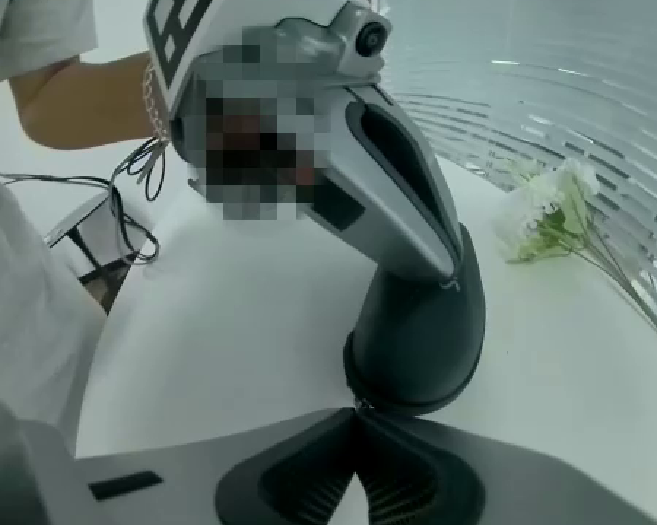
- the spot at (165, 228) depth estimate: 13.0 inches
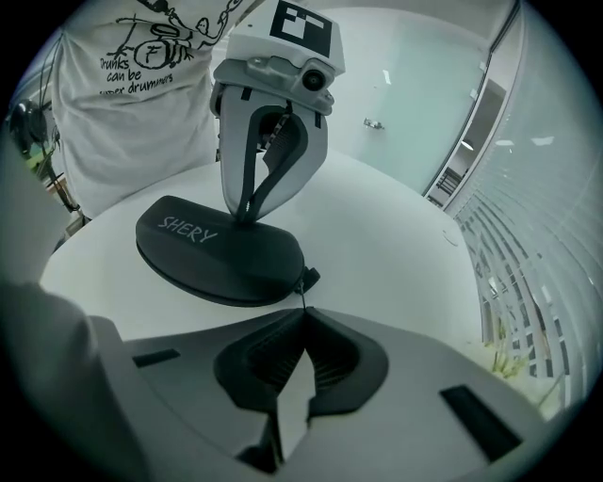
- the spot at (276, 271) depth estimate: 3.6 inches
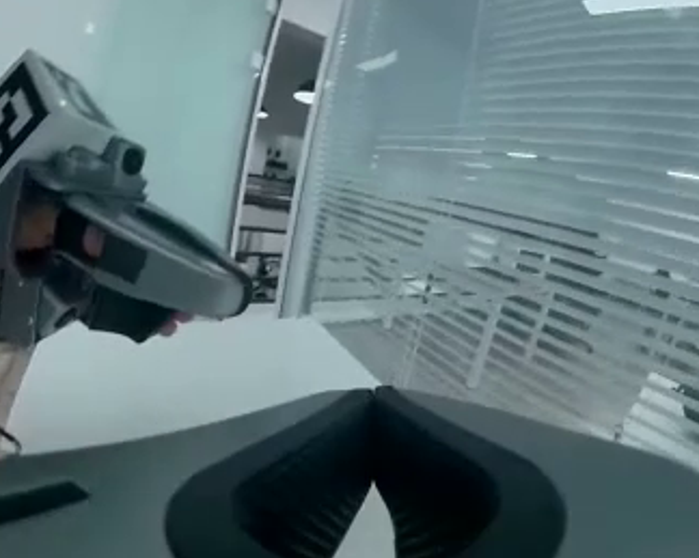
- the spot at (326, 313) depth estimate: 33.2 inches
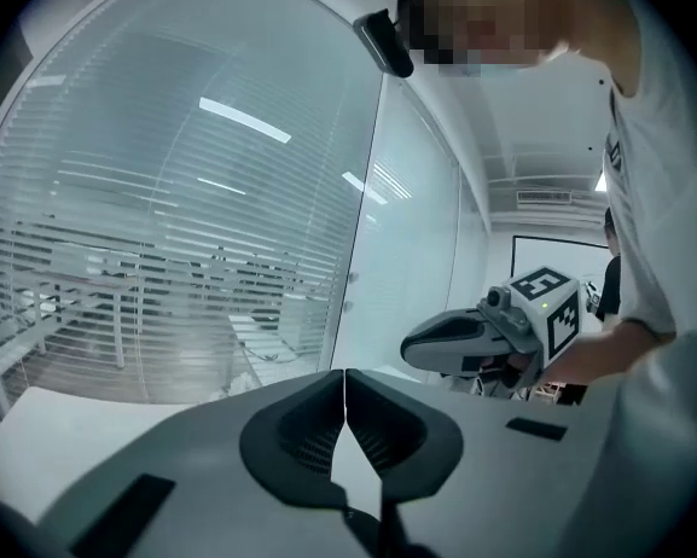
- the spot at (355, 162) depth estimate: 22.2 inches
